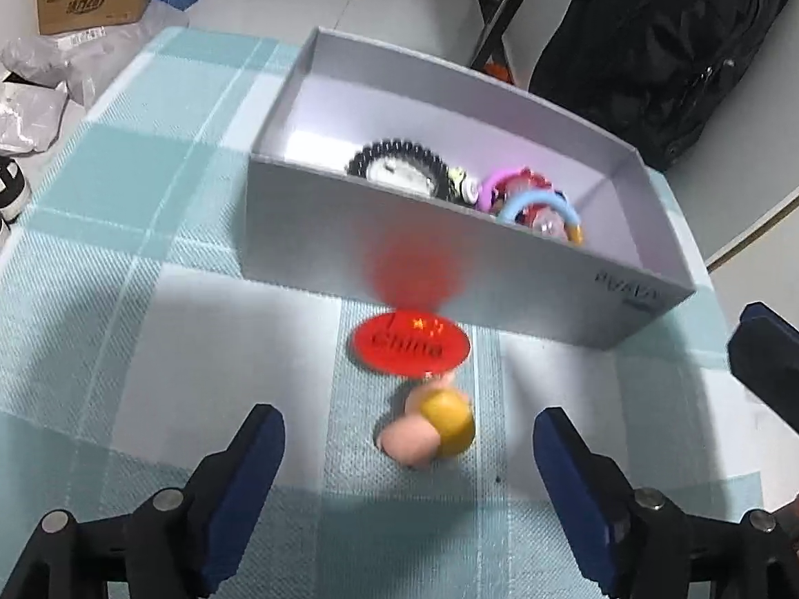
Question: To look directly at the black backpack seen at <642, 58>, should a person sharing the camera's viewpoint turn right or left?
Options: right | left
Answer: right

Question: If the black backpack seen at <642, 58> is the target, which direction of camera turn would correct the aim, left or right?
Options: right | left
Answer: right

